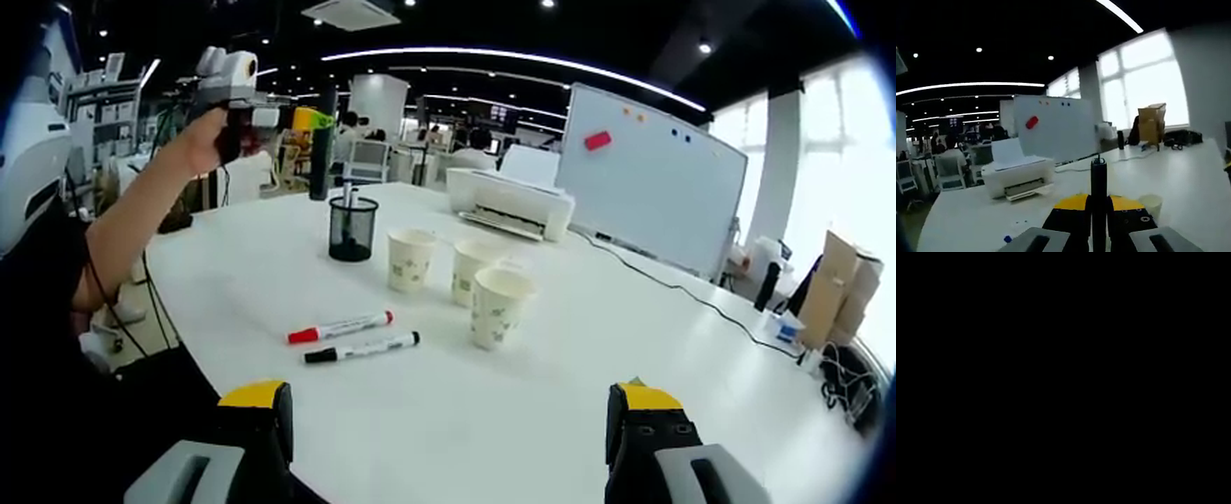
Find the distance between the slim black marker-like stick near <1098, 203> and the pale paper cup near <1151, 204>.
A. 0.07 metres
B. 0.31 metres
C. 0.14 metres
B.

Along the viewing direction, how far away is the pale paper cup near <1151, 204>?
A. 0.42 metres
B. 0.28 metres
B.

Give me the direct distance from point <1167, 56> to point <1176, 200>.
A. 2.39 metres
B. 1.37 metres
A.

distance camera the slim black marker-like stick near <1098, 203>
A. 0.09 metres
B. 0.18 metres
A.

